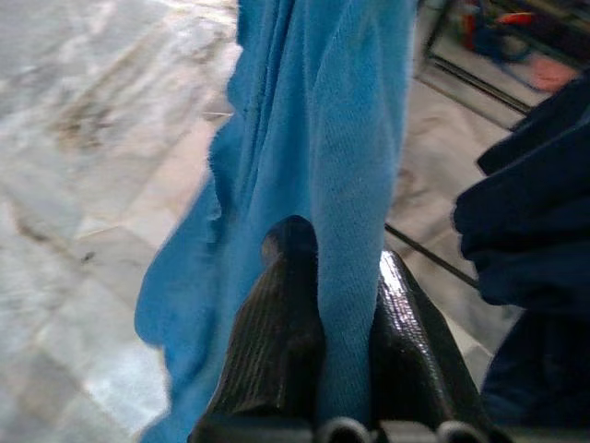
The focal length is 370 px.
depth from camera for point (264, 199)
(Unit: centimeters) 11.7 cm.
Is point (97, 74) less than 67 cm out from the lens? No.
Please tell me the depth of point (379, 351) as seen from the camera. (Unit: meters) 0.059 m.
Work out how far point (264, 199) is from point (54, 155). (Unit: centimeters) 99.1 cm.
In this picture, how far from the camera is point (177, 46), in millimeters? 1212 mm.
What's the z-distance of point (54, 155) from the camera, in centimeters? 91.3 cm.
